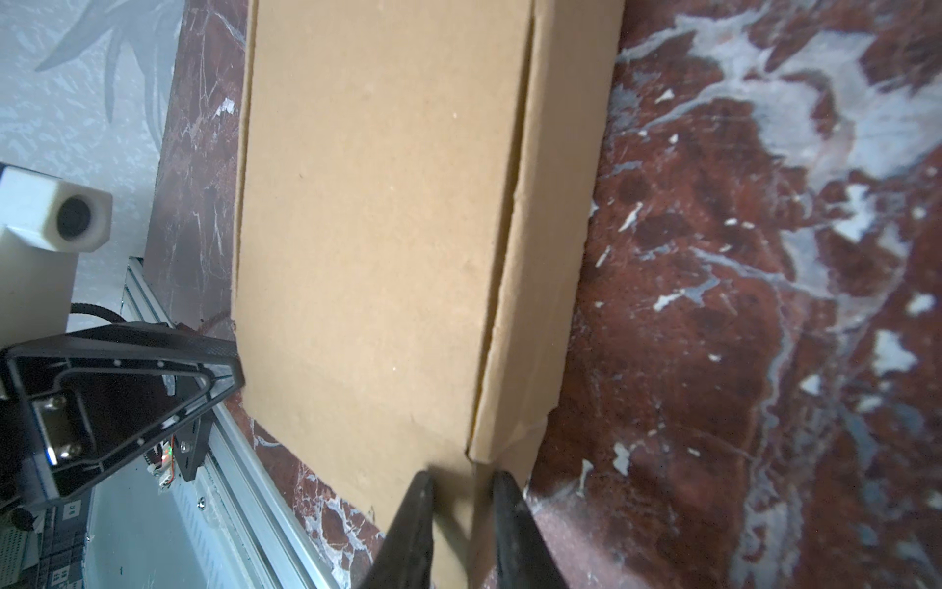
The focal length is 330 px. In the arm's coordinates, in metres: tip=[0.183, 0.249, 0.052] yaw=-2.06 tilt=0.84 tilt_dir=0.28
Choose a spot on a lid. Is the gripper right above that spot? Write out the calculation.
Lid: pixel (382, 204)
Going straight down, the gripper lands at: (454, 486)
Gap right in the image ≈ -0.016 m
Gap up in the image ≈ 0.077 m
Image right, in the arm's axes = (cos(yaw), sin(yaw)) = (cos(-2.06), sin(-2.06)) = (-0.470, -0.883)
Image up, in the arm's axes = (-sin(yaw), cos(yaw)) = (0.883, -0.470)
Move = gap right × image right + gap up × image up = -0.016 × (-0.470, -0.883) + 0.077 × (0.883, -0.470) = (0.076, -0.022) m
Goal = tip + move = (0.183, 0.249) + (0.076, -0.022) = (0.259, 0.227) m
Distance to move = √(0.076² + (-0.022)²) = 0.079 m
Lined up (within 0.02 m)? 0.079 ≥ 0.02, so no
